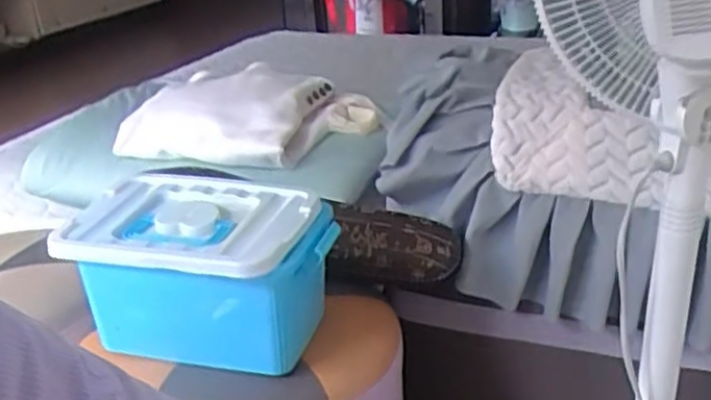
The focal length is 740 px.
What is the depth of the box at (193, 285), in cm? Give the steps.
Opposite edges: (47, 249), (324, 287)
True size ≈ 29.1 cm
Apparent size = √((324 − 47)² + (287 − 249)²) = 280 px
Distance = focal length × true size ÷ apparent size = 740 × 29.1 ÷ 280 = 76.9 cm
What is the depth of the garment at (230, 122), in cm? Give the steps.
Opposite edges: (134, 110), (382, 124)
True size ≈ 37.1 cm
Apparent size = √((382 − 134)² + (124 − 110)²) = 248 px
Distance = focal length × true size ÷ apparent size = 740 × 37.1 ÷ 248 = 110.7 cm
